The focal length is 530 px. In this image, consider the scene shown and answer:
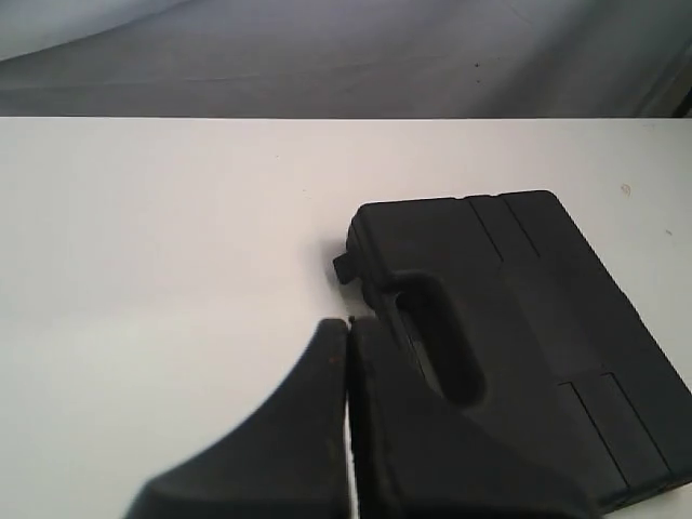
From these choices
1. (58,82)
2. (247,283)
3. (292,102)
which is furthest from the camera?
(292,102)

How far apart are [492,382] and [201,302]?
0.232m

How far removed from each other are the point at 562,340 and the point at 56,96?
0.763 m

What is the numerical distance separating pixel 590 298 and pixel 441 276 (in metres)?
0.128

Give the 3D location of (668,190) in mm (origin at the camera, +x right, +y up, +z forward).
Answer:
(391, 54, 648)

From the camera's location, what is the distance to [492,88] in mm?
1022

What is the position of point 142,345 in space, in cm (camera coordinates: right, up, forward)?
(-15.1, -8.2, 40.1)

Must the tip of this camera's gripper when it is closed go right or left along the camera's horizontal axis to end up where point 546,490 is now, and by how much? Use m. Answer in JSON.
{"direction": "right", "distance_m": 0.019}

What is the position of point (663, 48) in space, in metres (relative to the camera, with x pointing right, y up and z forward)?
(0.616, 0.362, 1.038)

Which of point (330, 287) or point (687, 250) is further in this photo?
point (687, 250)

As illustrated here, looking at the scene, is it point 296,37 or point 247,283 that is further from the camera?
point 296,37

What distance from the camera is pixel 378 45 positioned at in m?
0.884

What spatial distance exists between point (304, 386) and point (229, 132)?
0.510m

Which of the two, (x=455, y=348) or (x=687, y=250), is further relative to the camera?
(x=687, y=250)

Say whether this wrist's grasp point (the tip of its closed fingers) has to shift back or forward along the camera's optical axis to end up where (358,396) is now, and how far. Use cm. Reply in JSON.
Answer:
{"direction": "back", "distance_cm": 2.3}

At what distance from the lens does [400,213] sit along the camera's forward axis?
0.462 m

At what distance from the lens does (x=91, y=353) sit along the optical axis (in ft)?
1.280

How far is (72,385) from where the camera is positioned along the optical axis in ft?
1.226

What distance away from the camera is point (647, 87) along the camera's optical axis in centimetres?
111.8

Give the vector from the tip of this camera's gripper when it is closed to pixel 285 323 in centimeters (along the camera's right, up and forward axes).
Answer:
(-4.9, -4.0, 31.6)

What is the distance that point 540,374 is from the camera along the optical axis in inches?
15.28

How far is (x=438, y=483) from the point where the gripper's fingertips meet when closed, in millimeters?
64

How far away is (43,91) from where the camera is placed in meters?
0.781

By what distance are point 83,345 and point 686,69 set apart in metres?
1.181

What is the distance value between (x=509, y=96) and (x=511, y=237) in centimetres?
66.3

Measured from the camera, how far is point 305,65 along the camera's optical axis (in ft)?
2.872

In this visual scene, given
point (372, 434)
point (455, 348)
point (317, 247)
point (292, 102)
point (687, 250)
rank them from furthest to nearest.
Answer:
1. point (292, 102)
2. point (687, 250)
3. point (317, 247)
4. point (455, 348)
5. point (372, 434)
